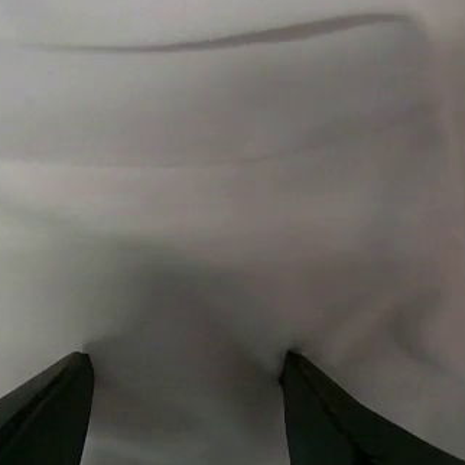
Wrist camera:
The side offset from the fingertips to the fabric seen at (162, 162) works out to 0.5 centimeters left.
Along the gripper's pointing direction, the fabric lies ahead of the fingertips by 2.9 centimeters.
